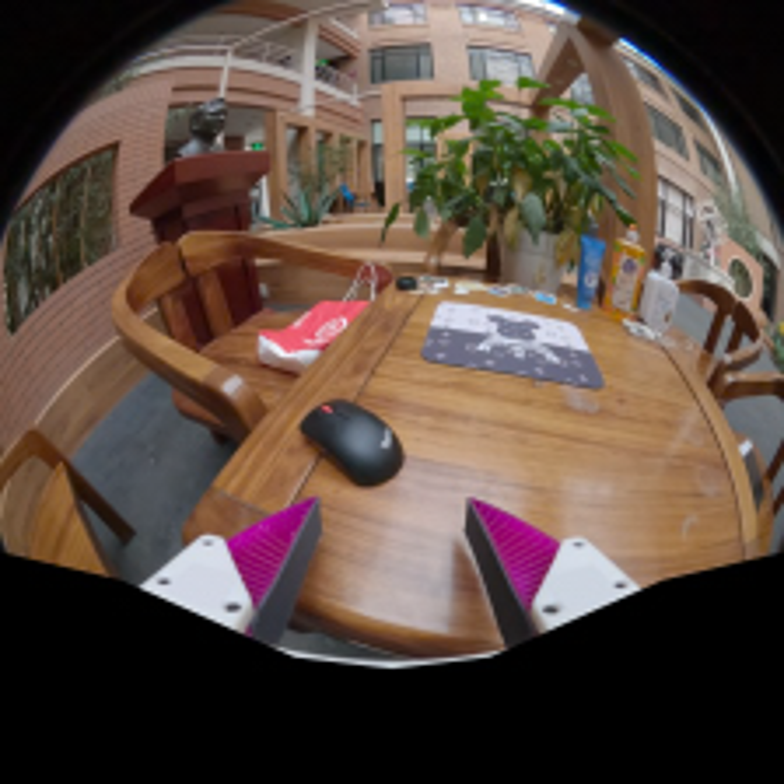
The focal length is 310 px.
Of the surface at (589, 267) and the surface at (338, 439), the surface at (589, 267) is higher.
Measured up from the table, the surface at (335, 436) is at 22 mm.
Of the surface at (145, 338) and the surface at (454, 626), the surface at (145, 338) is higher.
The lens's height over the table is 208 mm.
